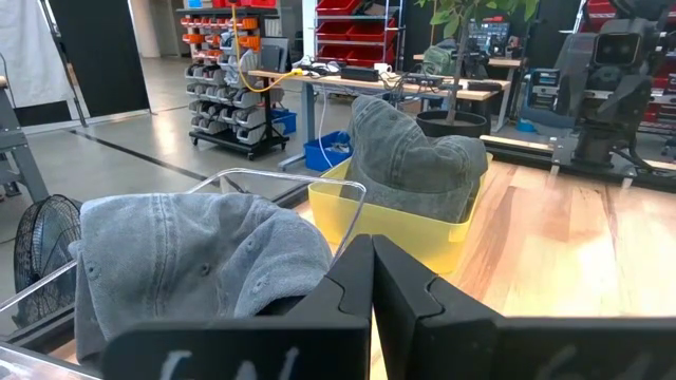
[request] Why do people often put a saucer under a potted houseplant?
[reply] To catch draining water
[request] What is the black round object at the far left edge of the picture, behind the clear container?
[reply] It is a black fan with a wire guard.
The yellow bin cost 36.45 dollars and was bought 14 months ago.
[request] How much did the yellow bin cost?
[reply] The yellow bin cost 36.45 dollars.
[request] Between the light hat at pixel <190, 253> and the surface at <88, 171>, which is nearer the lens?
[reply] The light hat at pixel <190, 253> is closest.
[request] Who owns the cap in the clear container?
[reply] The photo doesn't show who owns that cap, so I can't tell.
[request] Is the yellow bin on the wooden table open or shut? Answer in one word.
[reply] Open
